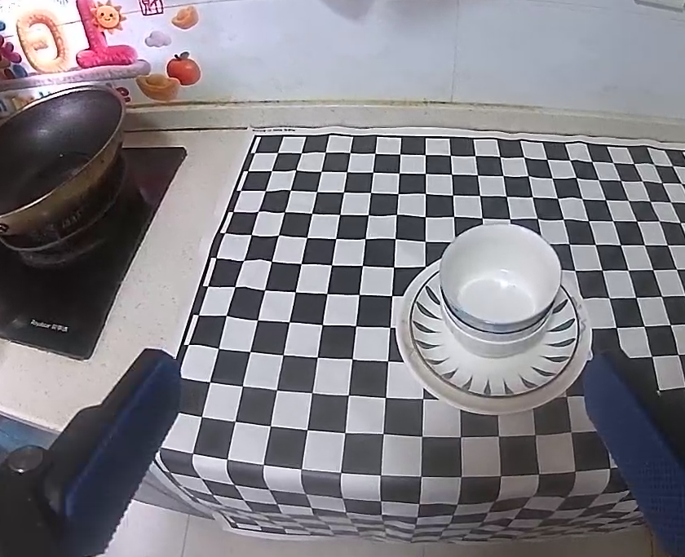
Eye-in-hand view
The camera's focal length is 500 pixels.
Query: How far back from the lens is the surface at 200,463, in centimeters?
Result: 50.1 centimeters
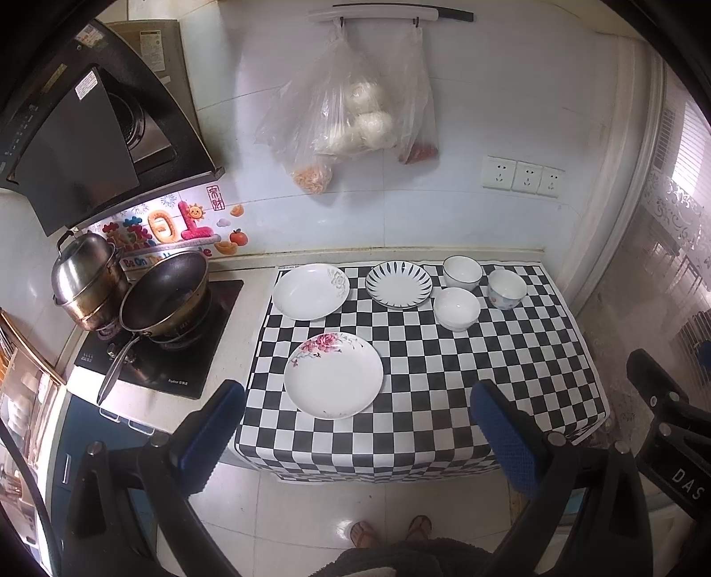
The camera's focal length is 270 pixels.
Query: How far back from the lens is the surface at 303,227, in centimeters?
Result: 75.2 centimeters
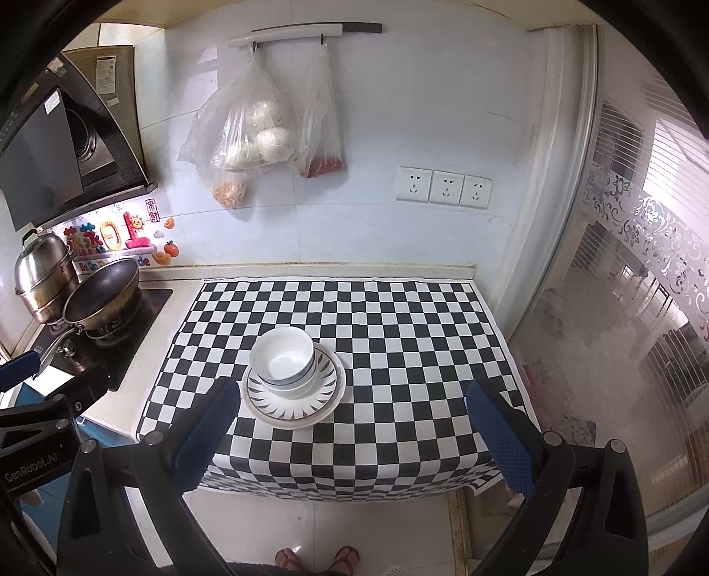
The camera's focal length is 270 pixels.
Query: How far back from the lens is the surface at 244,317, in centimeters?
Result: 68.2 centimeters
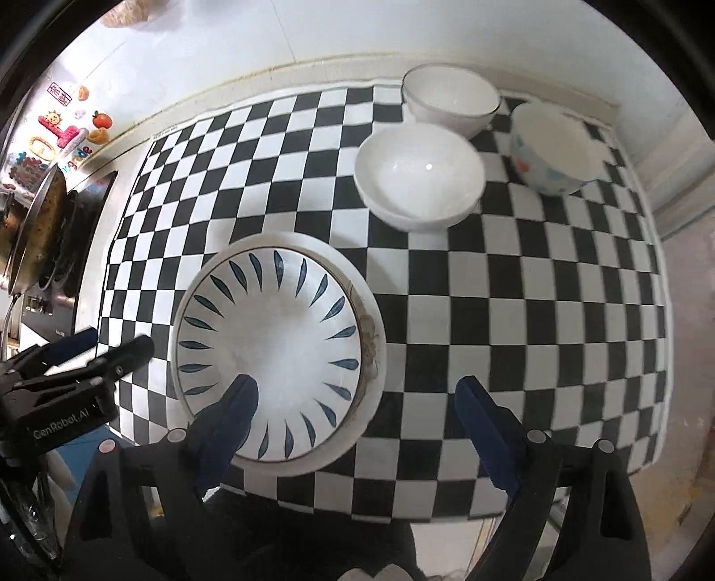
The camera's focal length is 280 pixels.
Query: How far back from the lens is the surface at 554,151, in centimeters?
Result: 19.5 centimeters
